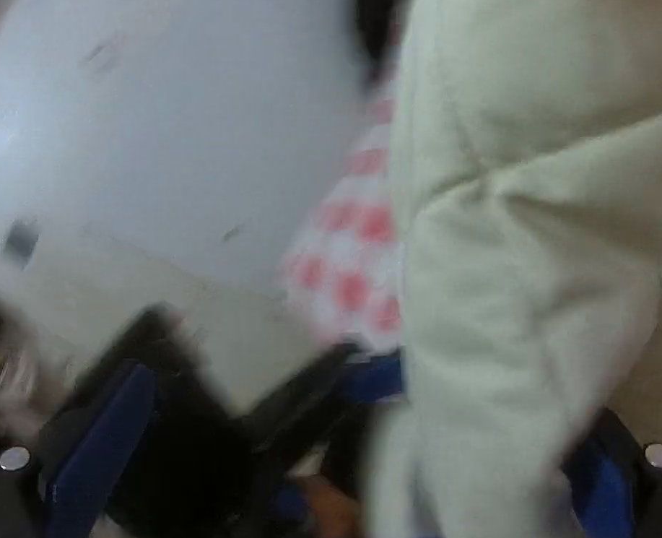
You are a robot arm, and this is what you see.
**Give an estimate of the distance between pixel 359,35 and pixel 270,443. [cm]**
97.8

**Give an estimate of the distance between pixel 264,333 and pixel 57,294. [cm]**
53.7

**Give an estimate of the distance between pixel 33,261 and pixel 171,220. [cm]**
38.9

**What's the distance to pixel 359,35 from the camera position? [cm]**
92.8

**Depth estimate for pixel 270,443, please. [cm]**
17.3

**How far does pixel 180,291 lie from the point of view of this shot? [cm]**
101.7

